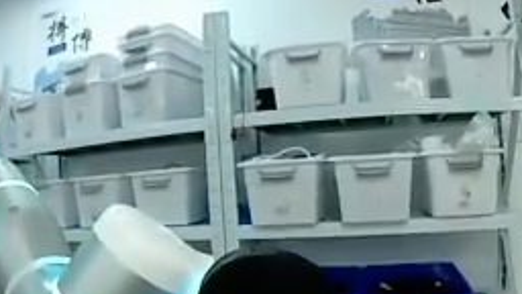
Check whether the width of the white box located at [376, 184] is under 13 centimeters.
no

